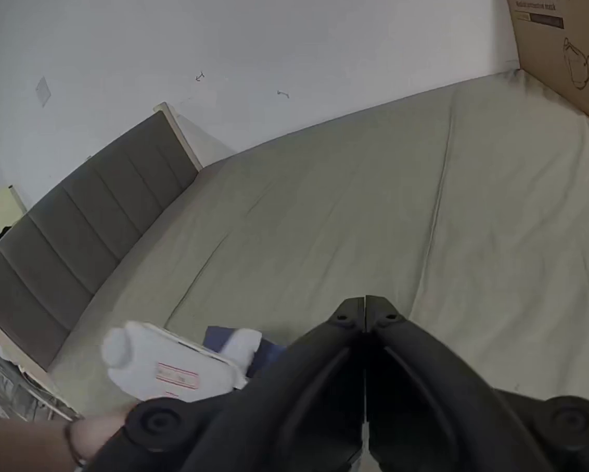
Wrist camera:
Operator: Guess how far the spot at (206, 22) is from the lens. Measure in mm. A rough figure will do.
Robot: 968 millimetres
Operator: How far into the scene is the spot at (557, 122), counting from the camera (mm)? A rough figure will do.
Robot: 428 millimetres
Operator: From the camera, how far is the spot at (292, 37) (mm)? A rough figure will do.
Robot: 931 millimetres
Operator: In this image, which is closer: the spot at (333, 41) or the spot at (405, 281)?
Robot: The spot at (405, 281)
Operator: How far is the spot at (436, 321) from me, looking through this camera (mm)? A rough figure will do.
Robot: 319 millimetres
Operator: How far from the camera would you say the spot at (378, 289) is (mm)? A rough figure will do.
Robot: 398 millimetres
